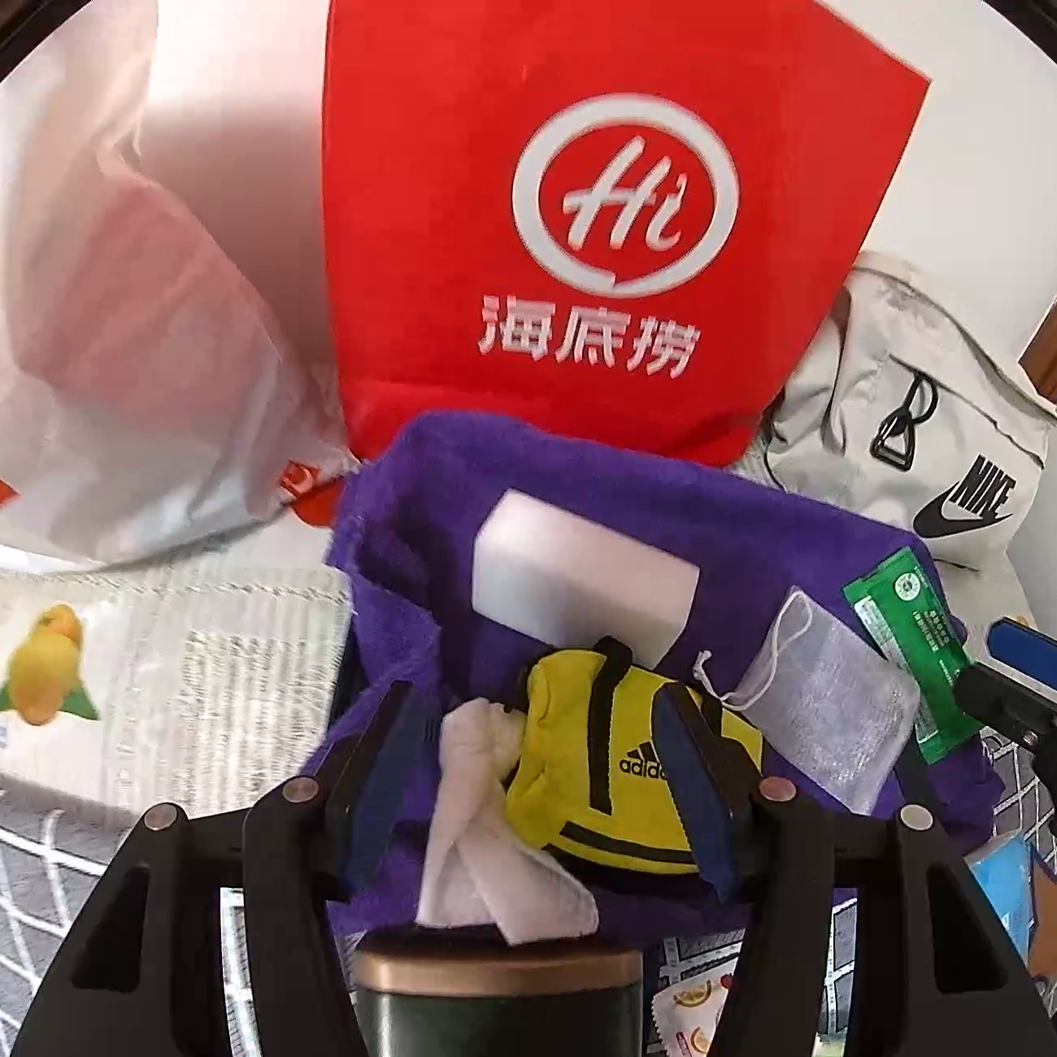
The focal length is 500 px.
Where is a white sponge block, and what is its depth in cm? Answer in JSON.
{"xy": [557, 577], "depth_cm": 17.5}
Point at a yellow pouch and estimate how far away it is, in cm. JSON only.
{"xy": [589, 794], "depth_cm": 14.5}
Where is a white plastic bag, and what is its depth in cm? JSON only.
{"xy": [182, 398], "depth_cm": 14.6}
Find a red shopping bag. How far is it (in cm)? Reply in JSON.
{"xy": [598, 218], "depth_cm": 15.2}
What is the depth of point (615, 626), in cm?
18.1
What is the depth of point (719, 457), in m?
0.270
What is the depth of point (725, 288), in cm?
17.7
